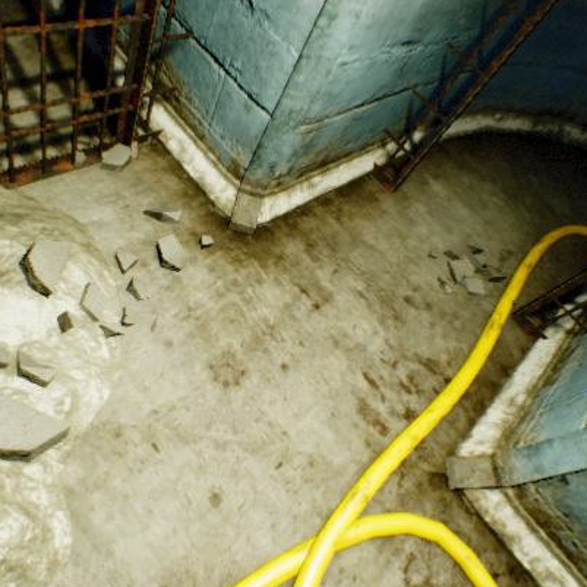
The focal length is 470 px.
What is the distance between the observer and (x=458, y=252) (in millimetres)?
3161

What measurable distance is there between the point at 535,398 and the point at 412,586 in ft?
3.76

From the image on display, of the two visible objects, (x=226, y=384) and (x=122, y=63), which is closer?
(x=226, y=384)

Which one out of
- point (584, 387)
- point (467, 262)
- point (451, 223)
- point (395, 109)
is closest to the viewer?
point (584, 387)

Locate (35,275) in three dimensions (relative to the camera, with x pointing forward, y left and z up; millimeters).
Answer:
(1685, 972, 67)

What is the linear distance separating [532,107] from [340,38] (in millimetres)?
3380

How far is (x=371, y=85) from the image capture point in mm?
2346

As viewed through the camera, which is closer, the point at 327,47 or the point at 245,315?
the point at 327,47

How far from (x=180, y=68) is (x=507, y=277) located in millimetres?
2474

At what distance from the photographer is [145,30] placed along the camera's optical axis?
1.93m

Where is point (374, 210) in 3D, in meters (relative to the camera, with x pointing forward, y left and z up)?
(3.10, -0.51, 0.55)

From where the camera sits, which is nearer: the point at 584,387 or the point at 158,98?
the point at 584,387

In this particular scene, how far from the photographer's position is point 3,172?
6.62 feet

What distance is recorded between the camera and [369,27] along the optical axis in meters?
1.87

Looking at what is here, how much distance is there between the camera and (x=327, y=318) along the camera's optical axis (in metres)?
2.47

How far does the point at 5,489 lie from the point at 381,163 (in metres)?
2.88

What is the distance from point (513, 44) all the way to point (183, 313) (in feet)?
6.96

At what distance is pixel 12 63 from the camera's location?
2.46 meters

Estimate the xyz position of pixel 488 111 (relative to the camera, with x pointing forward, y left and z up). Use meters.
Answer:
(4.19, -1.66, 1.57)

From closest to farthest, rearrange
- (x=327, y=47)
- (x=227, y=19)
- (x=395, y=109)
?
(x=327, y=47)
(x=227, y=19)
(x=395, y=109)

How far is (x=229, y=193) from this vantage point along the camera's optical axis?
2491 mm

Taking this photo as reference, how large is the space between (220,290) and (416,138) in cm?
216

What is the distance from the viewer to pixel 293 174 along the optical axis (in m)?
2.59
